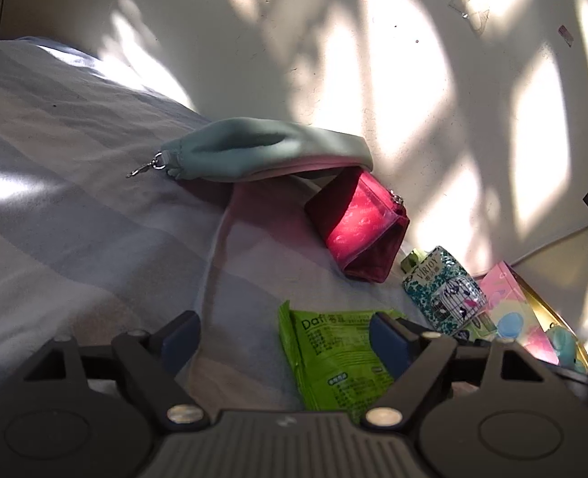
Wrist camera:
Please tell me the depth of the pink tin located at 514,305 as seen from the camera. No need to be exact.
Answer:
About 364 mm from the camera.
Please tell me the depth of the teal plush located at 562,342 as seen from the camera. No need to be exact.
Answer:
About 259 mm from the camera.
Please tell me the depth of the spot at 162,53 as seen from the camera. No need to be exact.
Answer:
About 343 mm from the camera.
